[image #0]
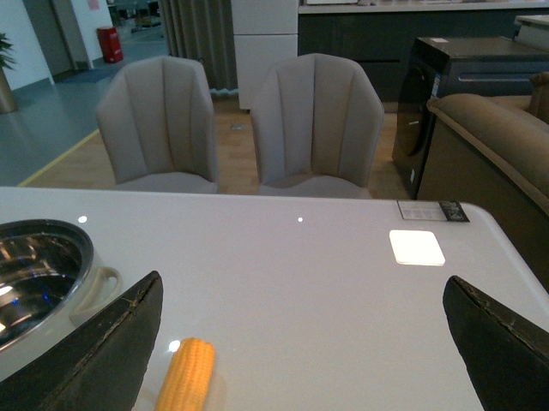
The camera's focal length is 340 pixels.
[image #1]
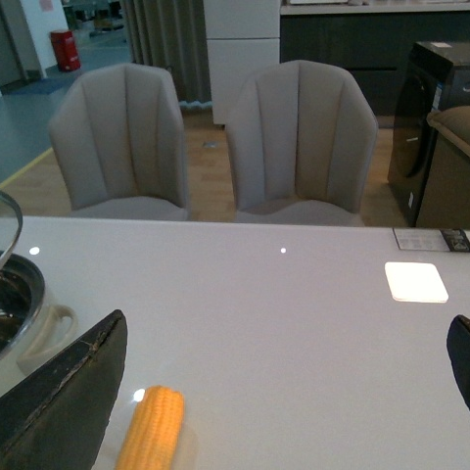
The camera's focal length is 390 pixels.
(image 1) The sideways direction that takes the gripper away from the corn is right.
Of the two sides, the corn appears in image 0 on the left.
